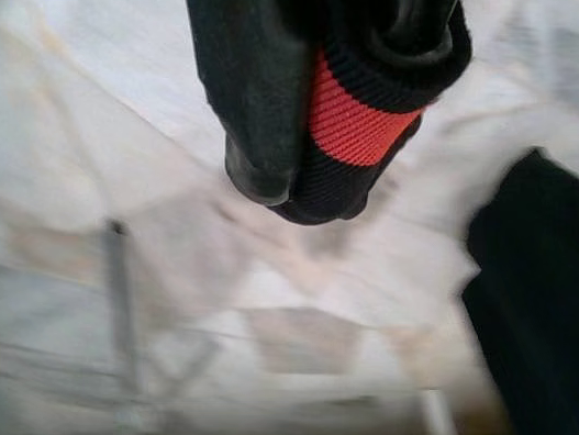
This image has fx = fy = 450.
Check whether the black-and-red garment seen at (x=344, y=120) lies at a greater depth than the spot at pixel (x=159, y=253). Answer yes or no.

No

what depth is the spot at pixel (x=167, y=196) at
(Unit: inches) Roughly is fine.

Roughly 32 in

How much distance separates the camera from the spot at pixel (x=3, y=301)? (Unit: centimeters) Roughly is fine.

Roughly 98 cm

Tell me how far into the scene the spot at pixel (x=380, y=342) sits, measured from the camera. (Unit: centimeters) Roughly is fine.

Roughly 98 cm

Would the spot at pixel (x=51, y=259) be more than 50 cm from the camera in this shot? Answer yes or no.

Yes

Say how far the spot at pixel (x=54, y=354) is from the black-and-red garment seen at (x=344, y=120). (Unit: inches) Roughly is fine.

Roughly 42 in

